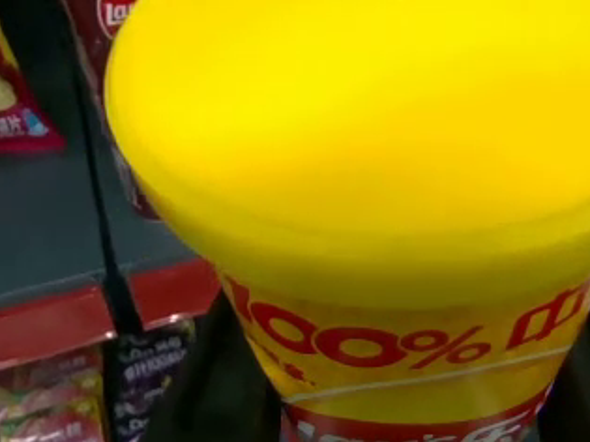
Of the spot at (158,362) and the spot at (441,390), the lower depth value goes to the spot at (441,390).
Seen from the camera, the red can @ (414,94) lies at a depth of 6.0 centimetres.
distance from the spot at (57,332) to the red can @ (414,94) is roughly 39.8 centimetres
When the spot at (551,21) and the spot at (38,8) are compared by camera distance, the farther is the spot at (38,8).
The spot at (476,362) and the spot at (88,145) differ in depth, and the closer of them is the spot at (476,362).
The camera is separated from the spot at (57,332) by 41.2 centimetres.
